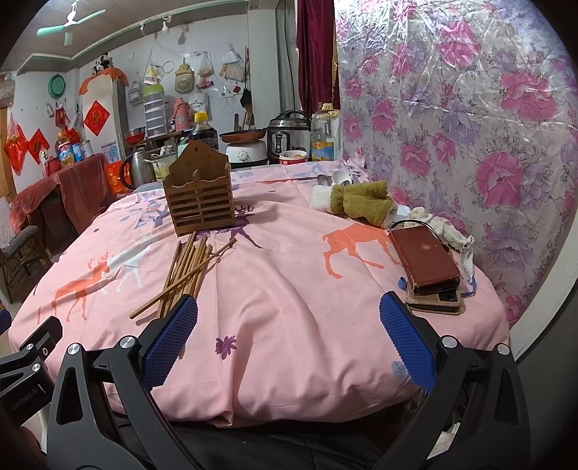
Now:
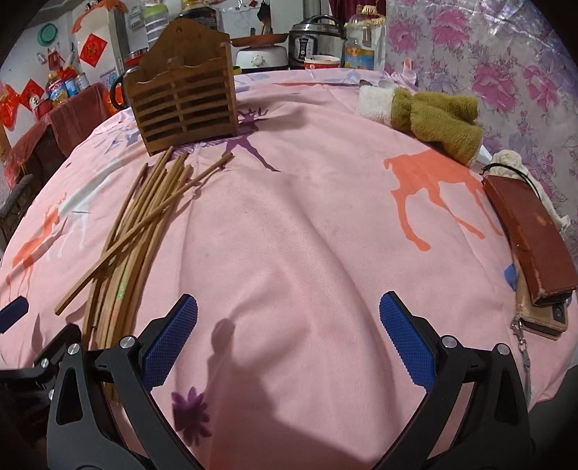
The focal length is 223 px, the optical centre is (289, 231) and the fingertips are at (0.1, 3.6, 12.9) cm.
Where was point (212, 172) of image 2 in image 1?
[225, 249]
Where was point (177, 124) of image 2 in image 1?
[198, 217]
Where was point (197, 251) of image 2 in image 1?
[224, 286]
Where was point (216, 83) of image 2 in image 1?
[223, 193]
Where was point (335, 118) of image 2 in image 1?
[297, 211]
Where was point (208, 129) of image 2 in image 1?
[217, 222]
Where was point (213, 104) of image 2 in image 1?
[221, 206]
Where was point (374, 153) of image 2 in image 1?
[318, 232]
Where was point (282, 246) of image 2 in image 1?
[265, 281]
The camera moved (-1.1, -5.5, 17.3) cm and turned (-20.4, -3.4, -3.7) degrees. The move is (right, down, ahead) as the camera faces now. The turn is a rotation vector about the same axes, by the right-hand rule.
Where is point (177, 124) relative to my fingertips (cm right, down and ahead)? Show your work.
Match in image 1: (198, 217)
Lens distortion: too large to triangulate
Depth by eye: about 25.1 cm
Right of the camera: about -15.2 cm
Down from the camera: about -14.7 cm
Offset = (right, down, depth) - fingertips = (-15.2, -14.7, 25.1) - (0.1, 3.6, 12.9) = (-15.3, -18.3, 12.2) cm
Is that point where the fingertips would close? no
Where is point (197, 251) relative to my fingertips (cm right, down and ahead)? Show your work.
Match in image 1: (224, 286)
Lens distortion: too large to triangulate
Depth by eye: about 15.5 cm
Right of the camera: about -6.8 cm
Down from the camera: about 1.4 cm
Offset = (right, down, depth) - fingertips = (-6.8, 1.4, 15.5) - (0.1, 3.6, 12.9) = (-6.9, -2.2, 2.6) cm
Is that point where the fingertips would close? no
